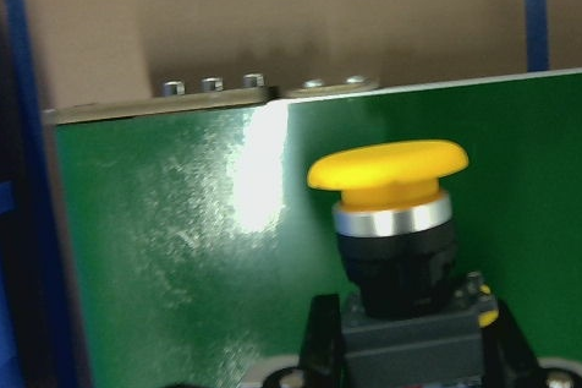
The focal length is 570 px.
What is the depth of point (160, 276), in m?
0.203
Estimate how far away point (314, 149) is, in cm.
19.8
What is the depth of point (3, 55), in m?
0.265
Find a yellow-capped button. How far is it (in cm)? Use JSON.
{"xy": [393, 175], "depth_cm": 13.3}
